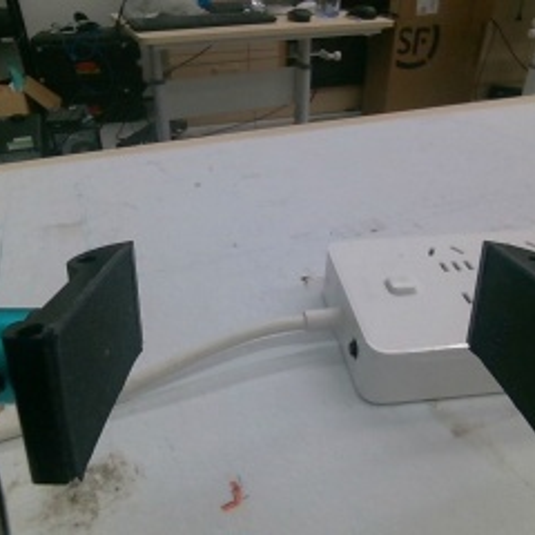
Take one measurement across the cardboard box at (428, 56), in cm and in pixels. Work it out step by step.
Real size ≈ 58.3 cm
Opposite edges: (368, 56), (478, 56)
Size in the image = 478 − 368 = 110 px
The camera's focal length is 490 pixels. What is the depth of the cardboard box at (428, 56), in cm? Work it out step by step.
Distance = focal length × real size / size in the image = 490 × 58.3 / 110 = 259.7 cm
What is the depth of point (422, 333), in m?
0.20
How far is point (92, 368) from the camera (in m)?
0.08
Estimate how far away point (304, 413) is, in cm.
20.2
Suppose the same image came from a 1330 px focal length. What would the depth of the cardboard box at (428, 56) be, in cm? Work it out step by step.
Distance = focal length × real size / size in the image = 1330 × 58.3 / 110 = 704.9 cm
